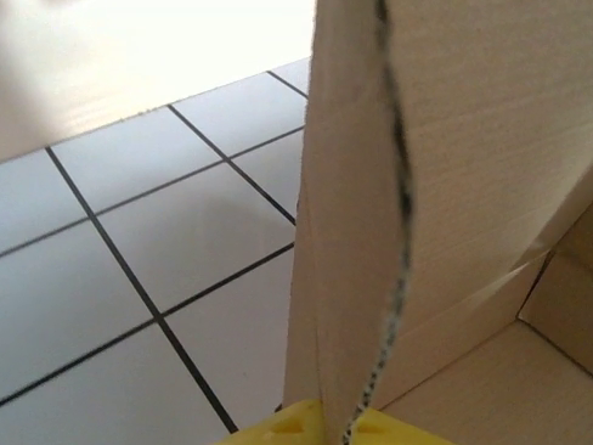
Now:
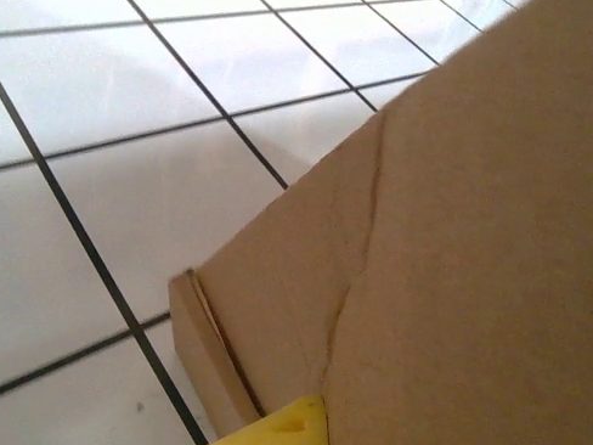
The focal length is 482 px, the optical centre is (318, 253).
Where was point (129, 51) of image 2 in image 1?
[215, 193]
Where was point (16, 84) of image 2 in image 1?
[131, 250]
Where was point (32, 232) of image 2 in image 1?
[162, 391]
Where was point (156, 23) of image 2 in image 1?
[233, 159]
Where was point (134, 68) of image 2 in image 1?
[222, 208]
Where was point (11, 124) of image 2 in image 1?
[132, 289]
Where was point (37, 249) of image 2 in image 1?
[168, 407]
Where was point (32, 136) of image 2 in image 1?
[149, 297]
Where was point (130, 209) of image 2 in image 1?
[239, 351]
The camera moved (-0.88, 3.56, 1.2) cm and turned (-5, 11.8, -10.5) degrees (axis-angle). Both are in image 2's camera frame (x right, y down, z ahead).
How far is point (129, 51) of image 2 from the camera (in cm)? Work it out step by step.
Same point in image 1: (215, 193)
Lens distortion: small
With the camera's turn undone = (215, 193) rotated by (5, -11.8, 10.5) degrees = (121, 115)
Disparity in y = 115 − 51 = 64 px
Pixels from centre = 115 − 253 = -138 px
Depth = (focal length × move down − pixels from centre × move ahead) / disparity = (482 × 3.56 − (-138) × 1.2) / 64 = (1715.92 − (-165.6)) / 64 = 1881.52 / 64 = 29.4 cm
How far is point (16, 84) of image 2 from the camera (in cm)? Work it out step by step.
Same point in image 1: (131, 250)
Lens distortion: small
With the camera's turn undone = (131, 250) rotated by (5, -11.8, 10.5) degrees = (12, 157)
Disparity in y = 157 − 84 = 73 px
Pixels from centre = 157 − 253 = -96 px
Depth = (focal length × move down − pixels from centre × move ahead) / disparity = (482 × 3.56 − (-96) × 1.2) / 73 = (1715.92 − (-115.2)) / 73 = 1831.12 / 73 = 25.1 cm
